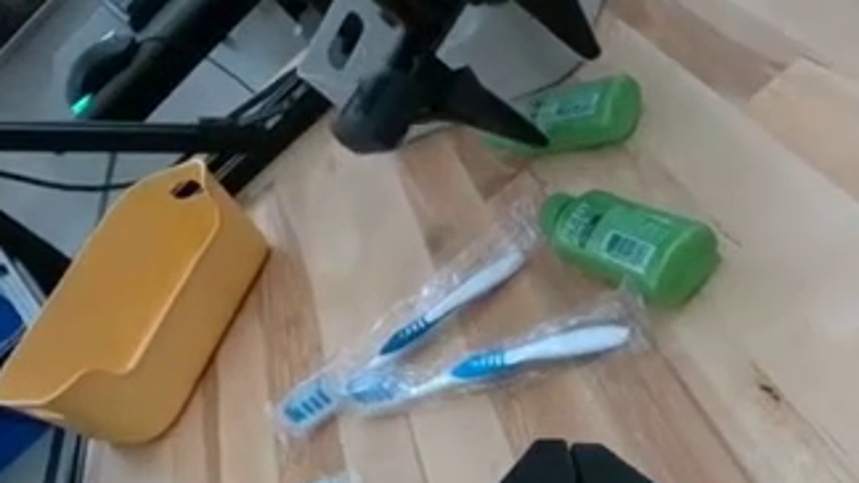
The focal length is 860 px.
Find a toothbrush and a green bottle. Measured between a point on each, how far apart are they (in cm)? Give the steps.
Toothbrush: at (377, 391), depth ≈ 44.4 cm
Green bottle: at (642, 248), depth ≈ 35.9 cm
Offset across the image ≈ 13.8 cm
Depth offset = 44.4 - 35.9 = 8.5 cm
Total distance = sqrt(offset across the image^2 + depth offset^2) = sqrt(13.8^2 + 8.5^2) = 16.2 cm
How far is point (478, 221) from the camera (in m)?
0.497
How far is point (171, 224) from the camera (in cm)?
68.6
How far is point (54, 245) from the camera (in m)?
0.758
